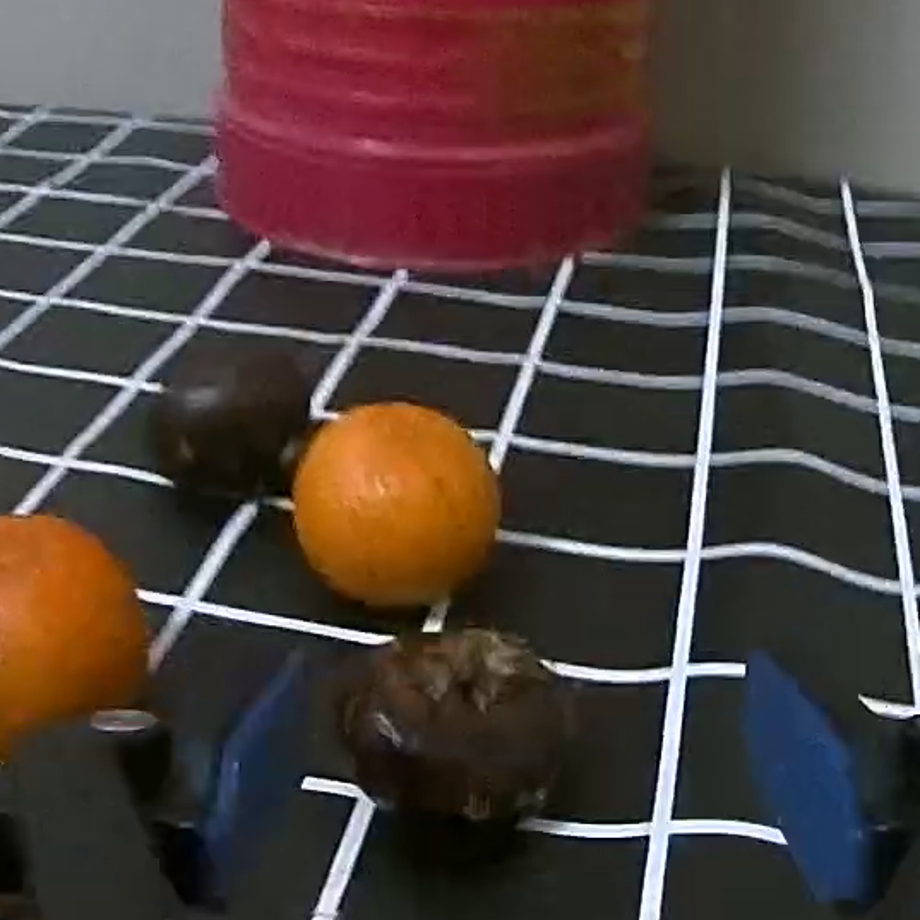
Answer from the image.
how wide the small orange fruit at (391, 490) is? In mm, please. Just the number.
37

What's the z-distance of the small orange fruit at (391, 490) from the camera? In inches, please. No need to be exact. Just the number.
9

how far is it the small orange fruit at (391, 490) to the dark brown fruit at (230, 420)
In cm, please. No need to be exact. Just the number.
5

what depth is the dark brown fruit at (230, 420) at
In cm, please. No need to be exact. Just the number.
26

